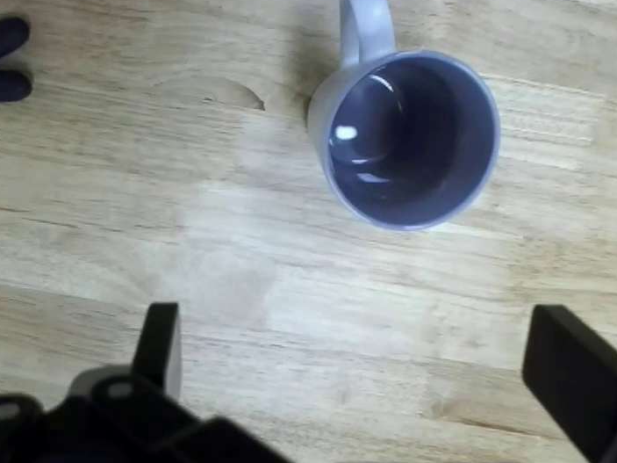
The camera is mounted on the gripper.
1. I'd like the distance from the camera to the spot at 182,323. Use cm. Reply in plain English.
46.1 cm.
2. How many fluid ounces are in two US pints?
32 US fluid ounces
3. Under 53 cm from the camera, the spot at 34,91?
yes
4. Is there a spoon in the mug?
No, there is no spoon in the mug.
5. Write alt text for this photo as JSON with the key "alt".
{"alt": "An empty blue-grey mug on a light wooden surface, seen from above between black gripper jaws"}
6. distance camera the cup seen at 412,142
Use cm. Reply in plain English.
Maybe 41.5 cm.
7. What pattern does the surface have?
Light wood grain
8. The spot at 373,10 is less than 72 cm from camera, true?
yes
